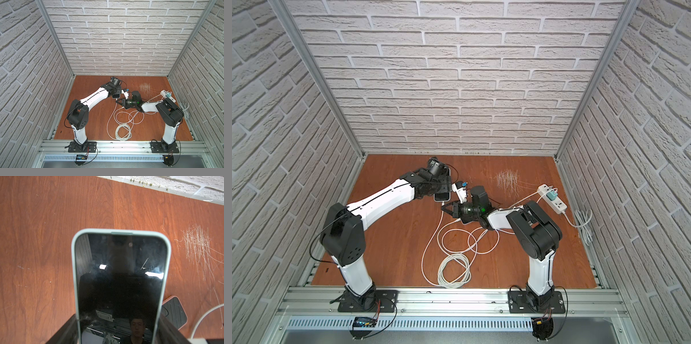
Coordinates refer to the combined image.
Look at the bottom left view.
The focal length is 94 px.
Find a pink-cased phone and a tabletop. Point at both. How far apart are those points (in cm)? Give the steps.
Pink-cased phone: at (174, 311), depth ≈ 25.5 cm
Tabletop: at (28, 248), depth ≈ 20.7 cm
Gap in the image plane ≈ 38.2 cm
Depth gap = 25.5 − 20.7 = 4.8 cm
Distance = √(gap in the image plane² + depth gap²) = √(38.2² + 4.8²) = 38.5 cm
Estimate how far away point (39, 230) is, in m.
0.218
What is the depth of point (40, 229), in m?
0.219
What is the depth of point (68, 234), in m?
0.231
